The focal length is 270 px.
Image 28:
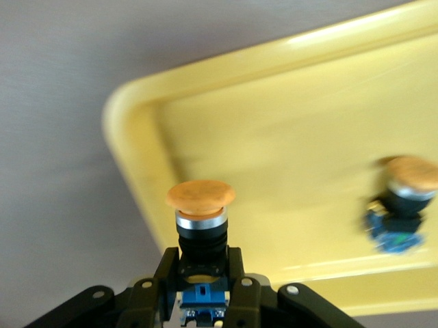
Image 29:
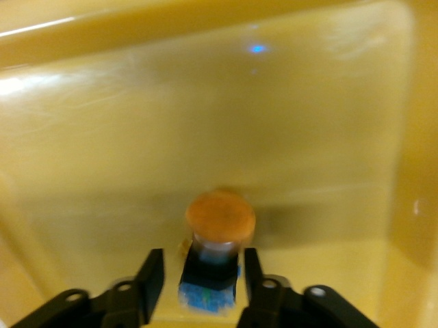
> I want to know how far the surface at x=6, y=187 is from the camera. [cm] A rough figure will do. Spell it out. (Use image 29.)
Nineteen centimetres
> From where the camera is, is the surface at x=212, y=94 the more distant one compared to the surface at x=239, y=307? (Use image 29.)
No
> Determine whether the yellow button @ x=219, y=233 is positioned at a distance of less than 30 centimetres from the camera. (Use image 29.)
Yes
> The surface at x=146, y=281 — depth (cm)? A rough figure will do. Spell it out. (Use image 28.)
Twelve centimetres
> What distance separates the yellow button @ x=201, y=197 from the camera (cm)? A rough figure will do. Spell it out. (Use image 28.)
Thirteen centimetres
